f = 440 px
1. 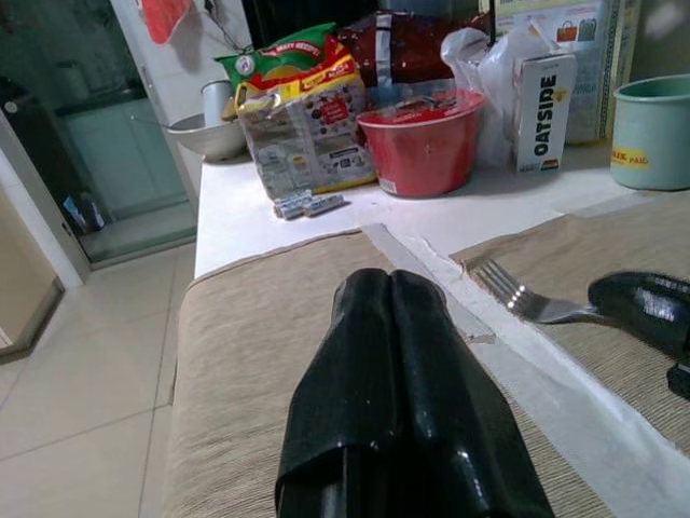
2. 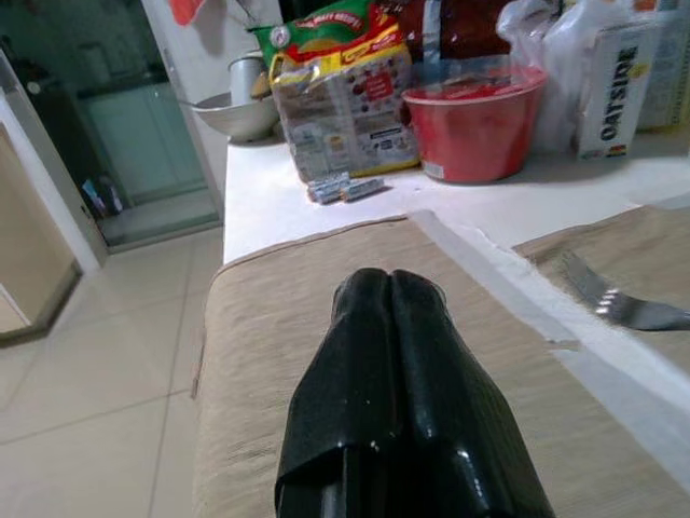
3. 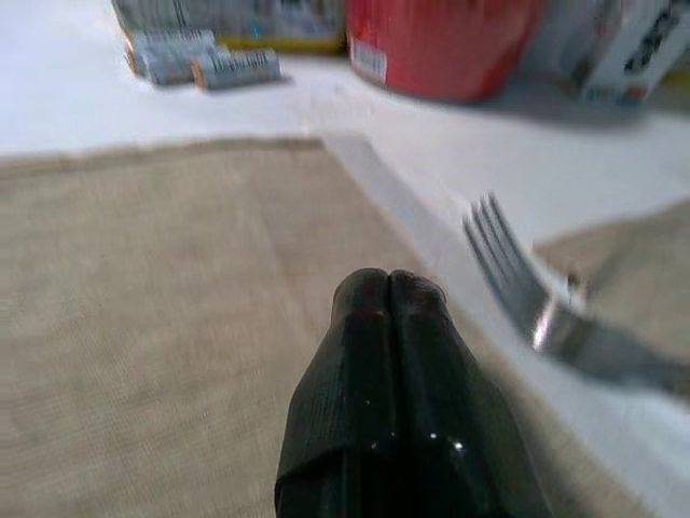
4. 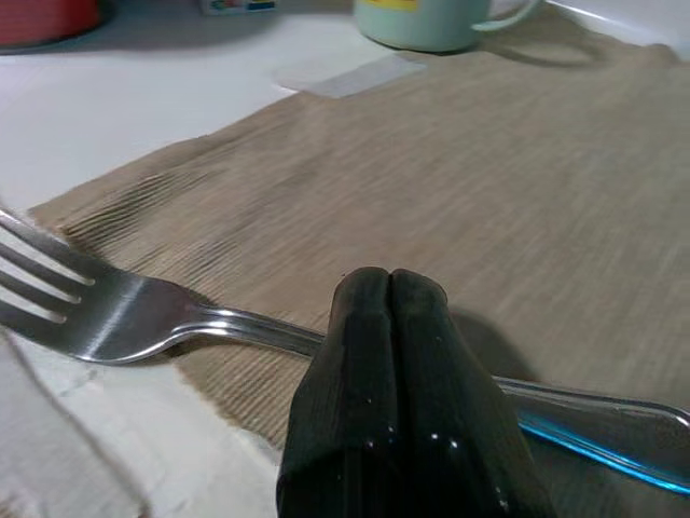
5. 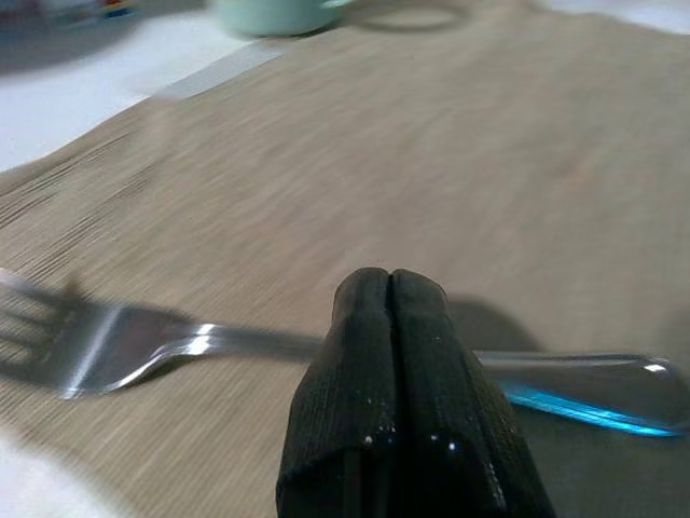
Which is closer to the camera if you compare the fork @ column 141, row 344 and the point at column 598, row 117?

The fork @ column 141, row 344

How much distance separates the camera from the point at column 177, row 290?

12.7 cm

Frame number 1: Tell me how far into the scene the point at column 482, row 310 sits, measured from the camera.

30.0 cm

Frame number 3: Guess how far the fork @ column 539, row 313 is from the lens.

13.7 cm

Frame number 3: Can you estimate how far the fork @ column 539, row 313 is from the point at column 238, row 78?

19.7 cm

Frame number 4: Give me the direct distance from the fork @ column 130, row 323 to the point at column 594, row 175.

18.1 cm

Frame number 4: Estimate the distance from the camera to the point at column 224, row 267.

12.8 cm

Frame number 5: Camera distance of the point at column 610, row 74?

22.2 cm

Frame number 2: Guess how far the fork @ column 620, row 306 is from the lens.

25.0 cm

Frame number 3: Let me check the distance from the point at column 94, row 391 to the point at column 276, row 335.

4.4 cm

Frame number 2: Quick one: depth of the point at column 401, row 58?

44.1 cm

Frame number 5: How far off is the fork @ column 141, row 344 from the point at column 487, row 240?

10.8 cm

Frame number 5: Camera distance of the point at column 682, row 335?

11.9 cm

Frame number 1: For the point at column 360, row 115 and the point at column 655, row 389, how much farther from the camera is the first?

26.4 cm

